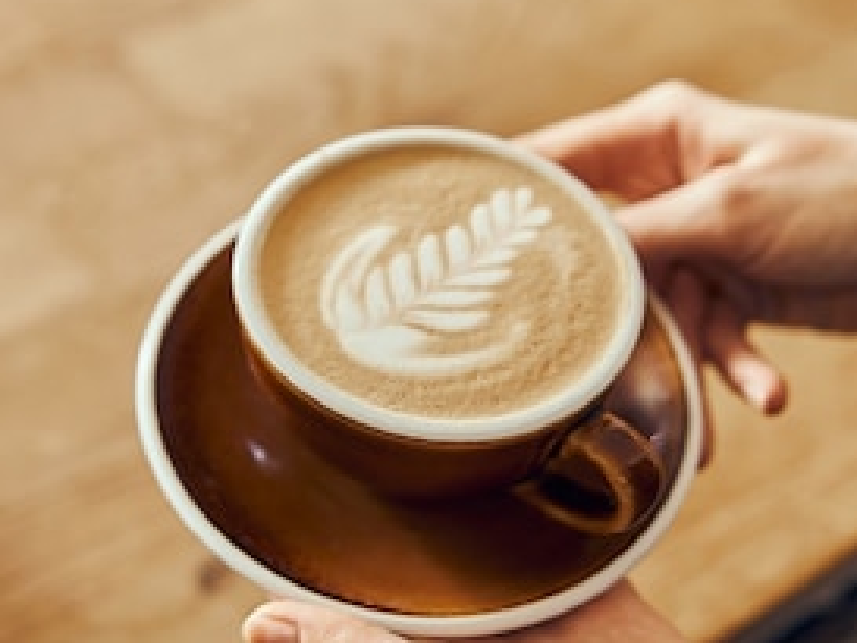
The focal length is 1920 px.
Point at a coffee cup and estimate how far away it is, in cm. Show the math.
Location: (450, 324)
Edge pixels: (271, 183), (663, 487)
Size in pixels = √((663 − 271)² + (487 − 183)²) = 496 px
Actual size ≈ 13.0 cm
Distance = focal length × actual size / size in pixels = 1920 × 13.0 / 496 = 50.3 cm
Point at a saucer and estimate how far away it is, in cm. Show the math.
Location: (362, 525)
Edge pixels: (142, 431), (657, 537)
Size in pixels = √((657 − 142)² + (537 − 431)²) = 526 px
Actual size ≈ 13.9 cm
Distance = focal length × actual size / size in pixels = 1920 × 13.9 / 526 = 50.7 cm
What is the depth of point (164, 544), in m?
0.58
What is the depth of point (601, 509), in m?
0.50
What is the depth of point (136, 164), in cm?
67.1
